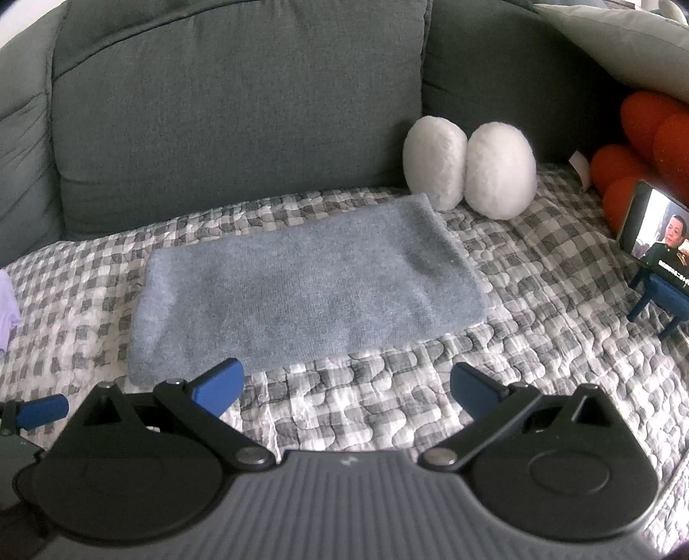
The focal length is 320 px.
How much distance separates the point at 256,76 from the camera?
13.19 inches

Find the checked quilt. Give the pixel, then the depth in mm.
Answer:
[387,387], 267 mm

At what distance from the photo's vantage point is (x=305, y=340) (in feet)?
0.839

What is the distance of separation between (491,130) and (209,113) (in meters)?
0.358

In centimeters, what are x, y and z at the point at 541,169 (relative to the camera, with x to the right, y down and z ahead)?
(34.6, -20.5, 46.2)

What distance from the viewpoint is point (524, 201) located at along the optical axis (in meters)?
0.356

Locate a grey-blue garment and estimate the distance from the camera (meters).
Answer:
(301, 280), 0.288 meters

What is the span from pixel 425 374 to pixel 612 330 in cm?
20.7

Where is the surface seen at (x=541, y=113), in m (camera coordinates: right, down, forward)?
(0.342, -0.301, 0.419)

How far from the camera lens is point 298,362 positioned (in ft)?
0.866

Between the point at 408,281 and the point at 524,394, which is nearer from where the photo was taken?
the point at 524,394

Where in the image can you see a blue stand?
(659, 293)

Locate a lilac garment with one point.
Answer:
[6, 301]

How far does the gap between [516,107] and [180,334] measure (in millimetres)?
576

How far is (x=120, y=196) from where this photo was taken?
38.3 cm

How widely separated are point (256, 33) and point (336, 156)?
0.212 meters

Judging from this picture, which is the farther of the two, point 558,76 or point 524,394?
point 558,76

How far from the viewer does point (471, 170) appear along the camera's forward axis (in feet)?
1.148

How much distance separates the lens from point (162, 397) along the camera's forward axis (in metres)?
0.073

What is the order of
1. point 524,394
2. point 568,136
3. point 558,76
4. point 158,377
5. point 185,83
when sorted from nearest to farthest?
point 524,394, point 158,377, point 185,83, point 558,76, point 568,136

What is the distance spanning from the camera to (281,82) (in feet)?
1.133
